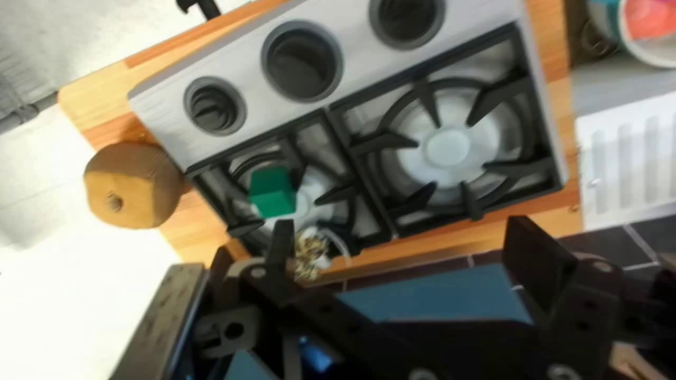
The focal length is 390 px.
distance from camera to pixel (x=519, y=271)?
The depth is 14.9 centimeters.
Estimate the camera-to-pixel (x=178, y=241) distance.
Estimated at 40.6 centimeters.
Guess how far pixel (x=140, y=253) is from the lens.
About 119.4 centimeters from the camera.
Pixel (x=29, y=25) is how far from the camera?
Approximately 80.1 centimeters.
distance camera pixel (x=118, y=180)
29.9 centimeters.
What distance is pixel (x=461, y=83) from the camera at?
It's about 26.3 centimeters away.
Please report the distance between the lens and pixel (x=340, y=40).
26.4 centimeters or so.
